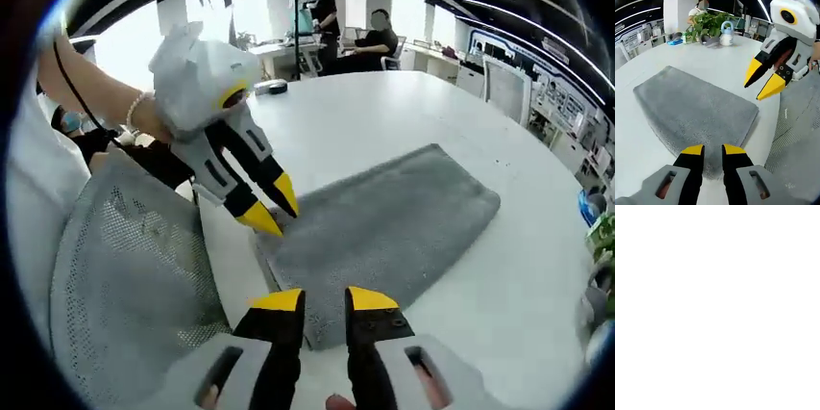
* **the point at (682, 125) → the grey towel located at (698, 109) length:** 5 centimeters.
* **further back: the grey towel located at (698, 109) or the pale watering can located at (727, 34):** The pale watering can.
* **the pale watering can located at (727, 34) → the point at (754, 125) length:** 64 centimeters.
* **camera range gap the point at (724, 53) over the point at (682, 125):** 29 centimeters.
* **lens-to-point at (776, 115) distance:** 21 centimeters.
